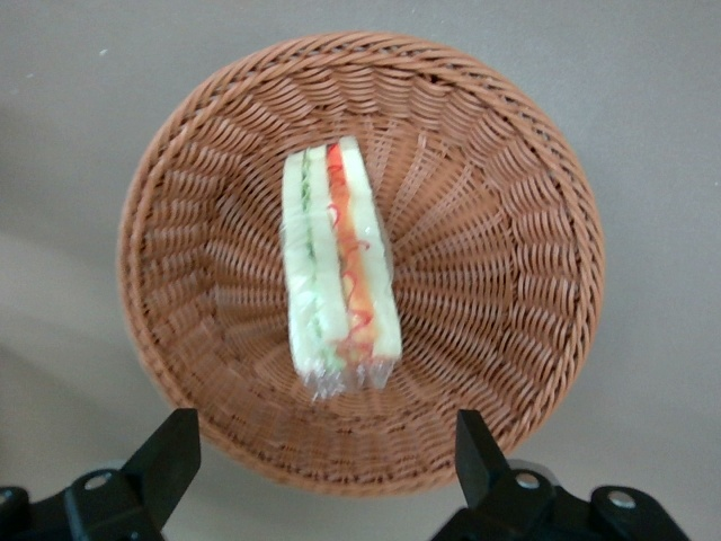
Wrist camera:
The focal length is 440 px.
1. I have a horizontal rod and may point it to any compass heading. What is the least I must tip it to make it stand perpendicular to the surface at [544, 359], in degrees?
31 degrees.
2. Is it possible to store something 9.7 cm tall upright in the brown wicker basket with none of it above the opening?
No.
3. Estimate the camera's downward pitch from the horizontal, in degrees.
74 degrees.
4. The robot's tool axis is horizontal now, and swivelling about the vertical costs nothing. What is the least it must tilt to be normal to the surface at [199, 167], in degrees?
25 degrees.
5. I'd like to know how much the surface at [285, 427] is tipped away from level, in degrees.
59 degrees.
